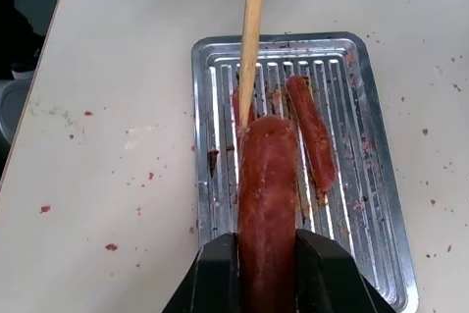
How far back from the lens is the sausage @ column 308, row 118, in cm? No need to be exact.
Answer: 28 cm.
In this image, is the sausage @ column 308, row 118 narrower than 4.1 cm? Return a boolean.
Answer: True
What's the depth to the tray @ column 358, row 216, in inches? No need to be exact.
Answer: 11 in.
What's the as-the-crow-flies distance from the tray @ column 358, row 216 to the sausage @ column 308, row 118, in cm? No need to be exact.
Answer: 8 cm.
